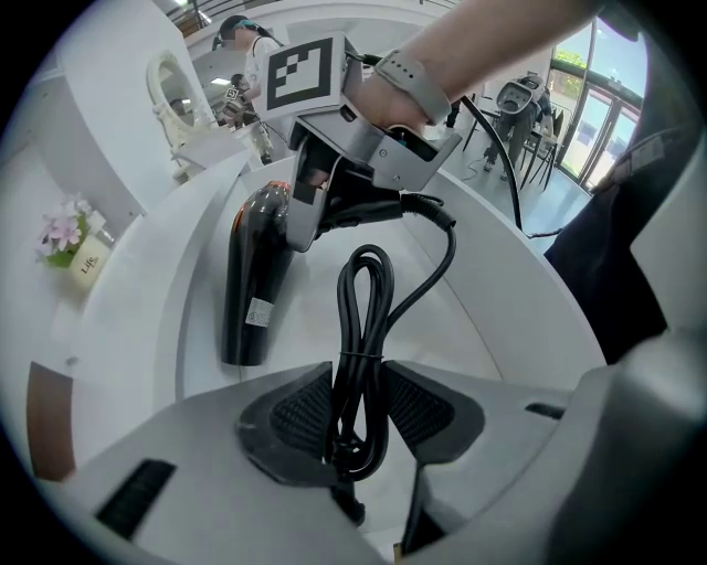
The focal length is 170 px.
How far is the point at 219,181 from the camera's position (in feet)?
0.62

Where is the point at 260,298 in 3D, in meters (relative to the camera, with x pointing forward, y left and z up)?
(0.162, 0.101, -0.018)

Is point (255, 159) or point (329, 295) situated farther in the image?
point (255, 159)

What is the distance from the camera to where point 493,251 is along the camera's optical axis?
12.6 centimetres

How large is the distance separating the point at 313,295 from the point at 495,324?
21.5 centimetres

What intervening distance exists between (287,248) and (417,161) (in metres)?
0.15

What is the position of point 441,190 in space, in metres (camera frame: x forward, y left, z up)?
(0.161, -0.095, 0.102)

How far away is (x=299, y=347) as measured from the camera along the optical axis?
178mm

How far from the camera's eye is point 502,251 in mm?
118

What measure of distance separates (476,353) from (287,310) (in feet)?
0.76

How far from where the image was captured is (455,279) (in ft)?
0.61

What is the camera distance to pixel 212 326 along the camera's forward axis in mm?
148

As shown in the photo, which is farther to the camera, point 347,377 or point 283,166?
point 283,166

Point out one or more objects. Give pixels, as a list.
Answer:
- looped black cord [363, 321]

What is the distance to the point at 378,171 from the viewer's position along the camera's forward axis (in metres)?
0.12

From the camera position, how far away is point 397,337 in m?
0.18

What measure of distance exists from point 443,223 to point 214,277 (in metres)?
0.27

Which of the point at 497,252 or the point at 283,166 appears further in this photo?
the point at 283,166
